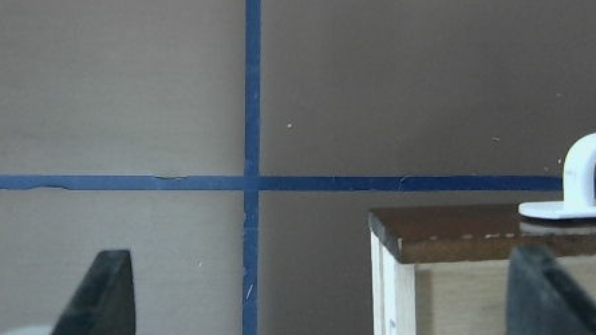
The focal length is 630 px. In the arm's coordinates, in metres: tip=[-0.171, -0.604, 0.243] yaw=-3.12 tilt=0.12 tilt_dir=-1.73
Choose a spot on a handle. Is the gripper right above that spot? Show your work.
Handle: pixel (579, 204)
Where the gripper would land: (294, 128)
Offset right in the picture ≈ 0.113 m
Offset up in the picture ≈ -0.012 m
Picture right, in the arm's axes = (cos(yaw), sin(yaw)) = (cos(-3.12), sin(-3.12)) = (-1.000, -0.022)
Picture up, in the arm's axes = (-sin(yaw), cos(yaw)) = (0.022, -1.000)
Move = offset right × picture right + offset up × picture up = 0.113 × (-1.000, -0.022) + (-0.012) × (0.022, -1.000) = (-0.113, 0.010) m
New position = tip + move = (-0.171, -0.604) + (-0.113, 0.010) = (-0.284, -0.594) m
Length of the move = √((-0.113)² + 0.010²) = 0.113 m
Lined up (within 0.02 m)? 0.113 ≥ 0.02, so no
